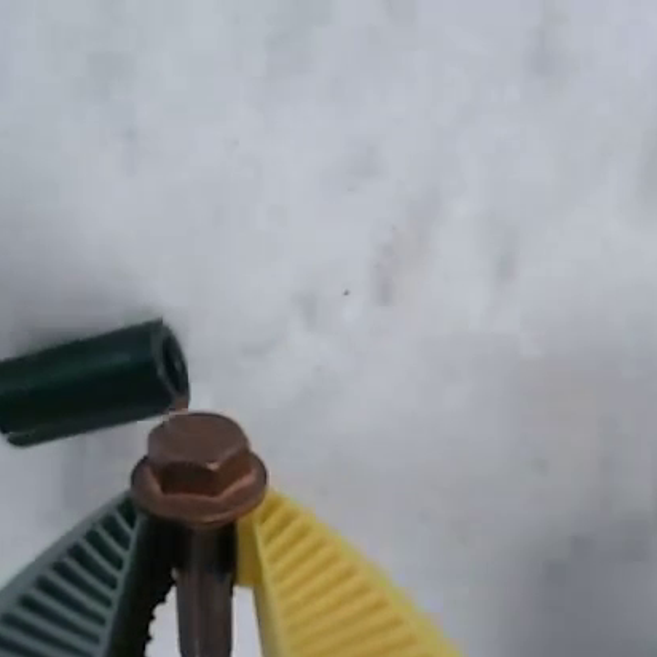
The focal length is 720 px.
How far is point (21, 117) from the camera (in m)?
0.121
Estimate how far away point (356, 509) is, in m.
0.166
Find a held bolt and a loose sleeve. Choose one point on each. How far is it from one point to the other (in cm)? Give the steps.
Held bolt: pixel (203, 624), depth ≈ 12.3 cm
Loose sleeve: pixel (88, 381), depth ≈ 13.4 cm
Difference across the image ≈ 4.7 cm
Depth difference = 13.4 - 12.3 = 1.1 cm
Distance = √(difference across the image² + depth difference²) = √(4.7² + 1.1²) = 4.8 cm
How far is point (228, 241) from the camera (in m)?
0.132
